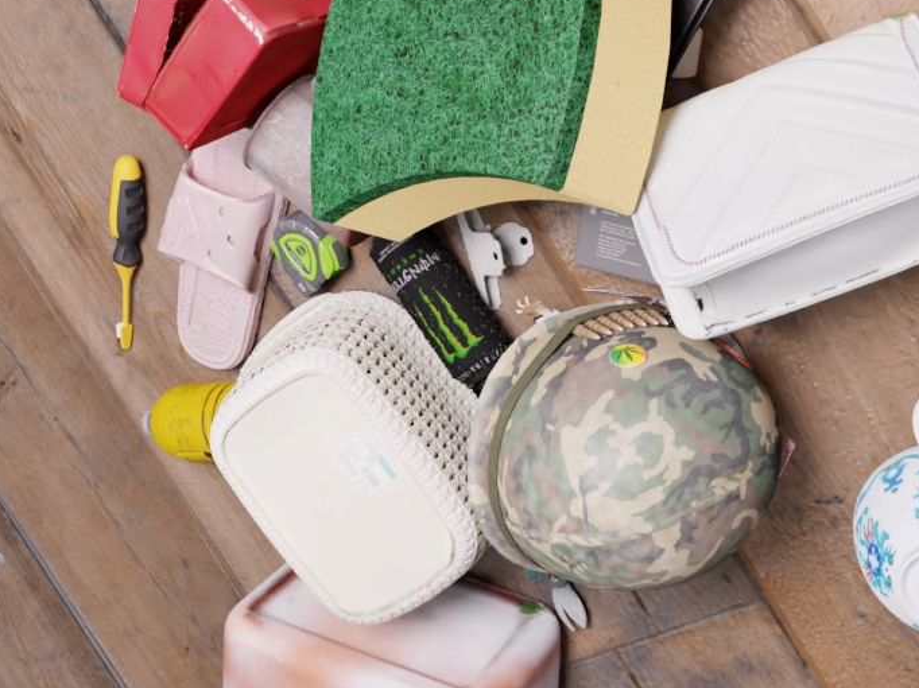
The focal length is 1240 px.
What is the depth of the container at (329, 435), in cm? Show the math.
Edges: (263, 338), (462, 575)
True size ≈ 23.9 cm
Size in pixels = √((462 − 263)² + (575 − 338)²) = 309 px
Depth = focal length × true size ÷ size in pixels = 1240 × 23.9 ÷ 309 = 95.9 cm
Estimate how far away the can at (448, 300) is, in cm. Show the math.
Edges: (375, 237), (481, 387)
True size ≈ 14.1 cm
Size in pixels = √((481 − 375)² + (387 − 237)²) = 184 px
Depth = focal length × true size ÷ size in pixels = 1240 × 14.1 ÷ 184 = 95.0 cm
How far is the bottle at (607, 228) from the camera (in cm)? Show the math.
Edges: (700, 28), (647, 284)
True size ≈ 17.7 cm
Size in pixels = √((700 − 647)² + (284 − 28)²) = 261 px
Depth = focal length × true size ÷ size in pixels = 1240 × 17.7 ÷ 261 = 84.1 cm
